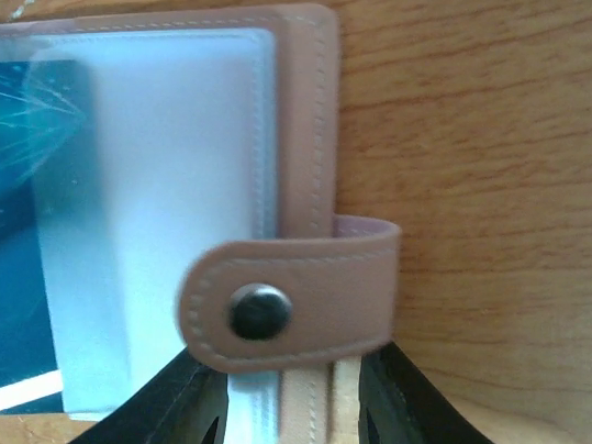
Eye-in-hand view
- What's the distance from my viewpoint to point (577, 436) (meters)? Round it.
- 0.09m
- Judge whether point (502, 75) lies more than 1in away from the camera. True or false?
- true
